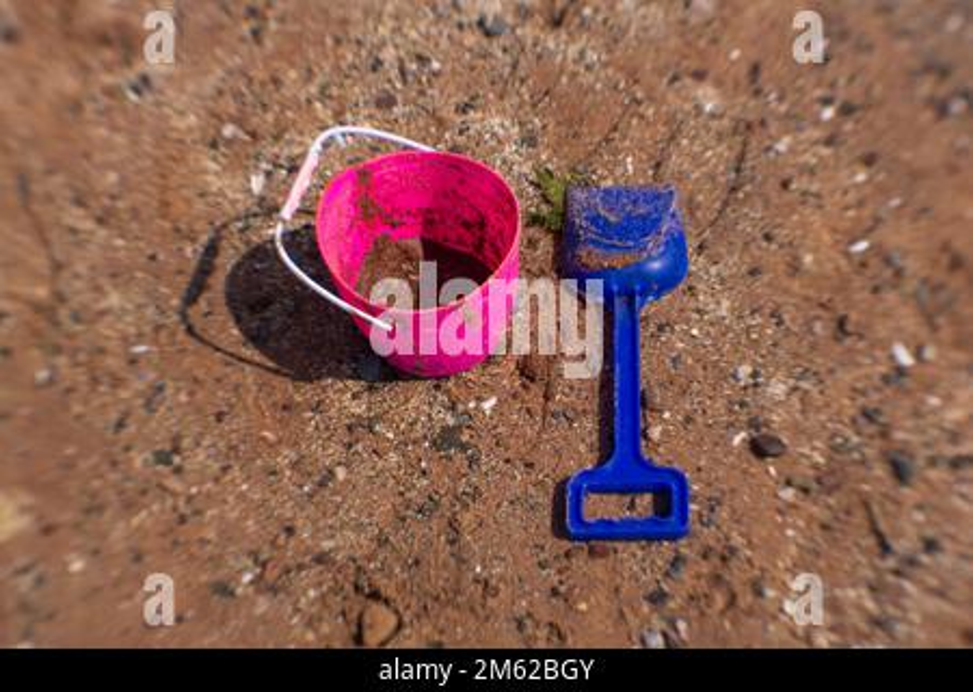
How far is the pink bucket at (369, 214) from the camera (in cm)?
101.2
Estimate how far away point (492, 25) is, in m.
1.138
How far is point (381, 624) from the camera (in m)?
0.933
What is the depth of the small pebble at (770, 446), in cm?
97.5
